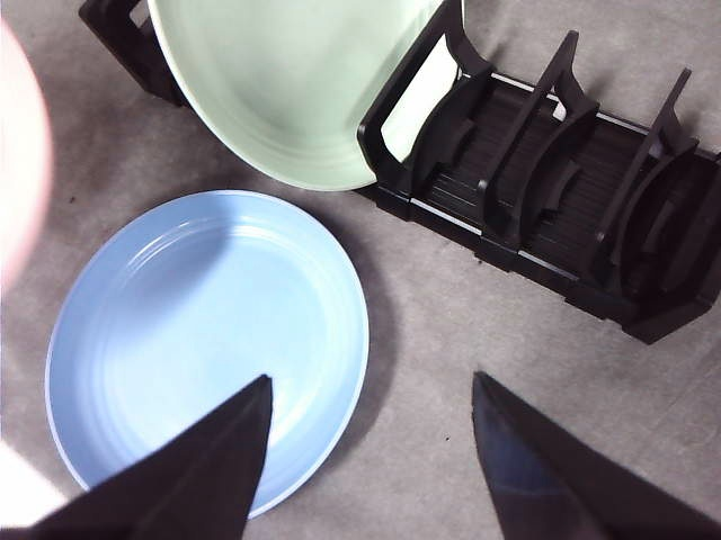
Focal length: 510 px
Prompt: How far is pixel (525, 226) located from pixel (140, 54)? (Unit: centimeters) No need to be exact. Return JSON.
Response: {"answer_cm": 29}

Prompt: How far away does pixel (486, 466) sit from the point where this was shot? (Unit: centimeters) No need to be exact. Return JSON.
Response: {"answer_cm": 11}

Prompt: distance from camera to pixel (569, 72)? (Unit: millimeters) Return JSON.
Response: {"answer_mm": 291}

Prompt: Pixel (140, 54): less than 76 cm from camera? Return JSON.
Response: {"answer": true}

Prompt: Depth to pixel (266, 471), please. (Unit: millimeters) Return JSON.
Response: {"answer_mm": 284}

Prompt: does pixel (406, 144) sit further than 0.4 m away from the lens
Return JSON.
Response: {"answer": false}

